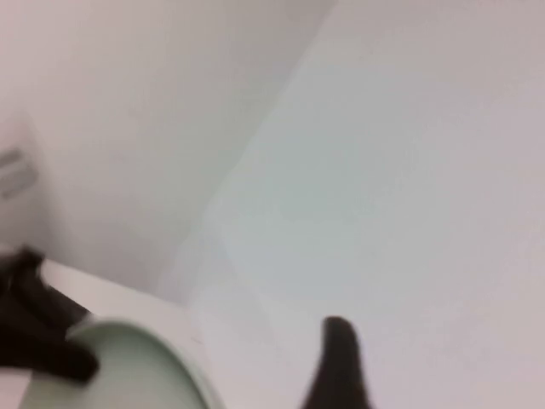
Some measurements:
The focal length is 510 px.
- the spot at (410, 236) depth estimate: 0.697 m.
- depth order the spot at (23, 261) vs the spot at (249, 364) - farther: The spot at (249, 364).
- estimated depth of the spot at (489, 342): 0.602 m.
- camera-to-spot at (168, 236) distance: 1.062 m.
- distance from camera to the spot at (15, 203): 0.951 m.
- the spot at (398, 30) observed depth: 0.765 m.
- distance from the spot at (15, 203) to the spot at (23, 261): 0.704 m.
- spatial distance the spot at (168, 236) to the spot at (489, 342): 0.661 m.
